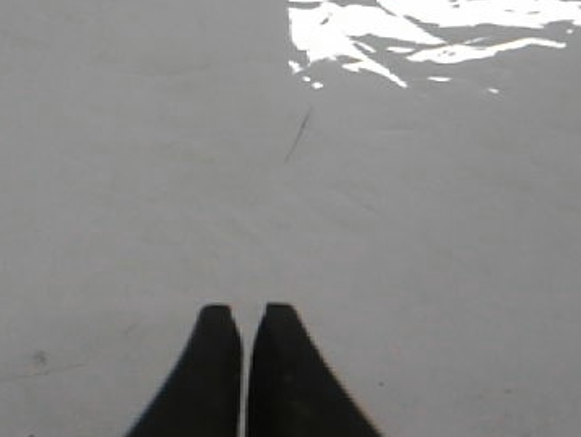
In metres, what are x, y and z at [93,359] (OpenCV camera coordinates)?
(-0.049, 0.035, 0.201)

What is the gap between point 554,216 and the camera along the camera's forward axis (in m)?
0.210

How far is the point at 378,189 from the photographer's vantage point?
0.212m

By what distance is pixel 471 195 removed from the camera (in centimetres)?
21.2

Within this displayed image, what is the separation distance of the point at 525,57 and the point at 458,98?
2.2cm

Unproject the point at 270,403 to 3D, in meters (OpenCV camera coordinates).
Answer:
(-0.002, 0.020, 0.089)

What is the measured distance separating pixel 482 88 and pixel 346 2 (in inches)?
1.79

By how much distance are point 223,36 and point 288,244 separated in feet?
0.208

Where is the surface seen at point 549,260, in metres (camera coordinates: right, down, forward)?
(0.065, 0.010, 0.207)

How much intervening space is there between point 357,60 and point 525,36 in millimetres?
47

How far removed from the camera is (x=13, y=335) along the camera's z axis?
0.666ft

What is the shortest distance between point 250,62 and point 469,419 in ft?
0.353

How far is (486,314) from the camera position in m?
0.204

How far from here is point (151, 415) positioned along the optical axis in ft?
0.280

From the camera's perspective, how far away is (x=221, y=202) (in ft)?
0.693

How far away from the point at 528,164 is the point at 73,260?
121mm

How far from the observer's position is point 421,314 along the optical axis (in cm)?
20.4

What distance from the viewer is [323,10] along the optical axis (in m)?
0.226
